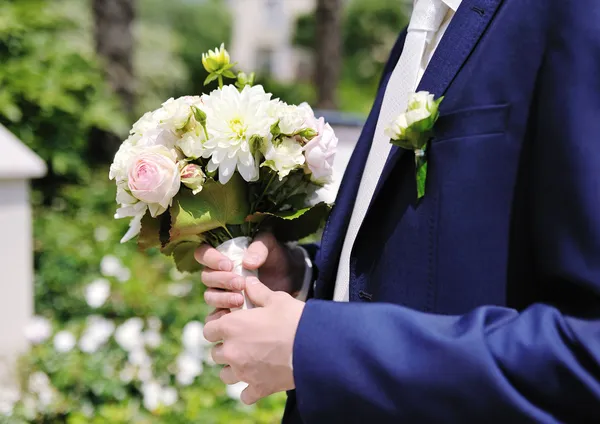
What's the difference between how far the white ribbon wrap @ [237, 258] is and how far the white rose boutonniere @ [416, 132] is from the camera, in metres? About 0.189 m
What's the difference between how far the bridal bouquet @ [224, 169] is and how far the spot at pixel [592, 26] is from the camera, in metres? About 0.230 m
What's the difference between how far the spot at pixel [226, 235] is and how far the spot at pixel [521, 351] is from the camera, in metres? About 0.293 m
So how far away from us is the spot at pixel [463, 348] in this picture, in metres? About 0.805 m
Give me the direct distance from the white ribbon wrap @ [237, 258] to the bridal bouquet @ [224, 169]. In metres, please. About 0.097 m
